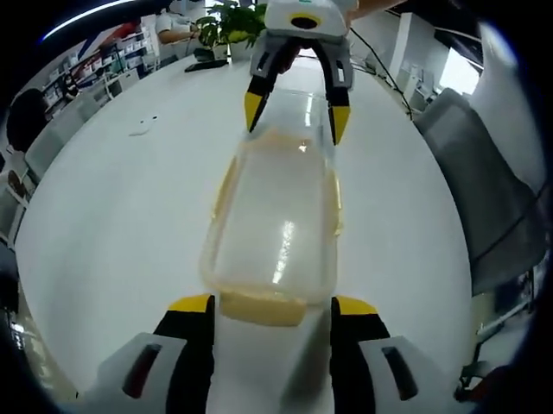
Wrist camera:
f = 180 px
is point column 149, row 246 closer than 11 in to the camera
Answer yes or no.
yes

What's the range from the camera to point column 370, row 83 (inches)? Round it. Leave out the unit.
18

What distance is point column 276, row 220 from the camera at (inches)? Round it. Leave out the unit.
7

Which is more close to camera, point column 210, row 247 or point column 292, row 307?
point column 292, row 307

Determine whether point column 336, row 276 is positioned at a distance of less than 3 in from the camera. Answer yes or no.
no

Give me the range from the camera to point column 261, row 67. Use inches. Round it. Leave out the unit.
6

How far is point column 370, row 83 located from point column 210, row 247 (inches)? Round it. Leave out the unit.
29

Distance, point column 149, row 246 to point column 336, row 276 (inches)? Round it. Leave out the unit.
7

